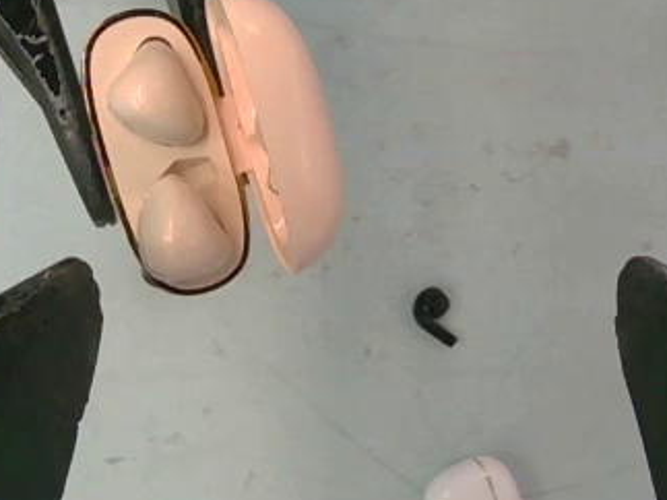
Prompt: Is the spot at 556,331 farther from the camera than the spot at 87,197?
Response: Yes.

Prompt: Is the spot at 455,317 farther from the camera than the spot at 228,67?
Response: Yes.

Prompt: Is the spot at 62,455 farther from the camera than the spot at 329,348?
Response: No.

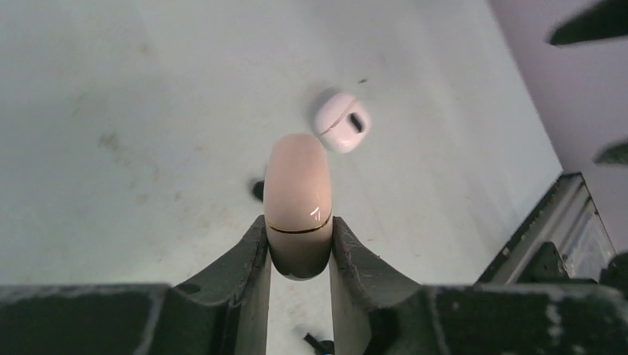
Prompt: Is the spot at 365,119 farther from the camera than the spot at 143,145?
Response: Yes.

Prompt: Is the spot at 507,259 farther from the camera than the spot at 143,222?
Response: Yes.

Prompt: Is the spot at 73,164 farther from the camera than the spot at 266,148?
Response: No.

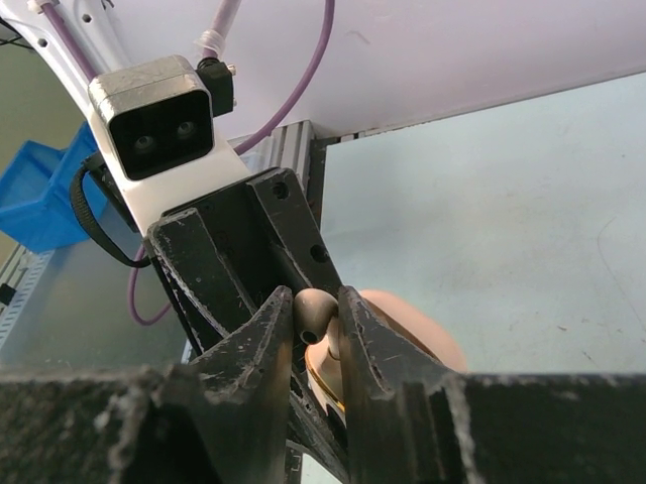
Prompt: Is the spot at 549,116 farther from the camera than the spot at 321,338?
Response: Yes.

Prompt: Is the spot at 301,368 farther from the camera than the spot at 627,59?
Response: No.

Prompt: Is the spot at 125,331 farther from the camera than the spot at 627,310?
Response: Yes.

